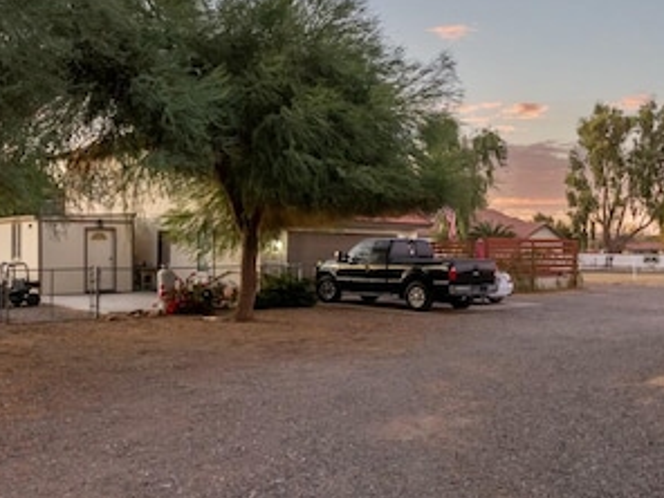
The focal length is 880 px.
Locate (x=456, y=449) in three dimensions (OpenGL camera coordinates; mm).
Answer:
(1136, -1798, -8045)

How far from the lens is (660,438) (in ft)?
27.3

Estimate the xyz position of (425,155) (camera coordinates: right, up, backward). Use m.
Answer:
(2.16, 2.16, -20.10)

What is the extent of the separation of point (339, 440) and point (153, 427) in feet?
6.92

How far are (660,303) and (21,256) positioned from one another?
19.9m

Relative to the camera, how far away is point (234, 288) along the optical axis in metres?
25.8

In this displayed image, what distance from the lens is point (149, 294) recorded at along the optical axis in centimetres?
2941

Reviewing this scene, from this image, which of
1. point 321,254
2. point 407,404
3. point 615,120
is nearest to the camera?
point 407,404

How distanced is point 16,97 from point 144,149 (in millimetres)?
4510

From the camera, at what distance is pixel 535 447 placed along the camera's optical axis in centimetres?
804

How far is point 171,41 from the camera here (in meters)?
16.2

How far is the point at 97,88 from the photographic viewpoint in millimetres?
15540

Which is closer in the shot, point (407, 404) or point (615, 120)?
point (407, 404)

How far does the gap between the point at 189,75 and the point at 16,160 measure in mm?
4576

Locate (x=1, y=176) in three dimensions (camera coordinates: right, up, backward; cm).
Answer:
(-473, 108, -1317)

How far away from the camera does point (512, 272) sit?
32.6 m

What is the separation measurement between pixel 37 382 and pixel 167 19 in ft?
22.4

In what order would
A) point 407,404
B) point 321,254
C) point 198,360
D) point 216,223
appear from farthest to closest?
1. point 321,254
2. point 216,223
3. point 198,360
4. point 407,404

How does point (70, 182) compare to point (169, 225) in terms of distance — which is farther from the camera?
point (169, 225)

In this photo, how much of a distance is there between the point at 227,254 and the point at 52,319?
791 cm

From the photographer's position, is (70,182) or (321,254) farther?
(321,254)

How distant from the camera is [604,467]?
23.9ft

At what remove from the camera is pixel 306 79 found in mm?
18167
